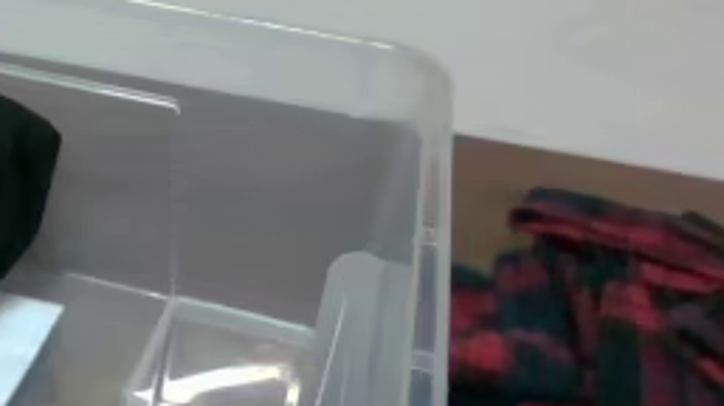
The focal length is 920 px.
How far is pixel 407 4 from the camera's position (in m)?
0.594

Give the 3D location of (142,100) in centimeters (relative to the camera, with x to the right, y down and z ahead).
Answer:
(-8.5, -4.0, 34.6)

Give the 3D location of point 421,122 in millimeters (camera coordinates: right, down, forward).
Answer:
(17, -25, 298)

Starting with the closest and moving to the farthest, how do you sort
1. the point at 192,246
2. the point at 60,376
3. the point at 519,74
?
the point at 60,376, the point at 192,246, the point at 519,74

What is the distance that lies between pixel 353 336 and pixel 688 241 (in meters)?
0.240

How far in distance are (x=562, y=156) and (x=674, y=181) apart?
7.0 cm

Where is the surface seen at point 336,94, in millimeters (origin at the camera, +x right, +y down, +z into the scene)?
(-10, -39, 335)

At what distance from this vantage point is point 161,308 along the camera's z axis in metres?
0.381

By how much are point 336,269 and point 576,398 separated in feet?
0.403

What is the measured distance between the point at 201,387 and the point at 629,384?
0.155 metres

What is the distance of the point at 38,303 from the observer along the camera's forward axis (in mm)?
364

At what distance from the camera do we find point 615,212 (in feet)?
1.508

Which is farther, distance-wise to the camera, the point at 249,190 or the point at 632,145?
the point at 632,145

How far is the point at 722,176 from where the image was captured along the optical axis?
649mm

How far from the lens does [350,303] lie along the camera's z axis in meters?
0.261

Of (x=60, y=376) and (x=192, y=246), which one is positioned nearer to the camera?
(x=60, y=376)

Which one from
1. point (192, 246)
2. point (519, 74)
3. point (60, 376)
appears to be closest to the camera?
point (60, 376)

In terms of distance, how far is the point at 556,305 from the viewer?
0.402 m

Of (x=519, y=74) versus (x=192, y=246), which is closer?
(x=192, y=246)

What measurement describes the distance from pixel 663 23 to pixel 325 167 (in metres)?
0.331

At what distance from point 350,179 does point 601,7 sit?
0.306 metres

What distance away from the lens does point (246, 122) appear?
13.63 inches

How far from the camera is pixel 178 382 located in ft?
1.139
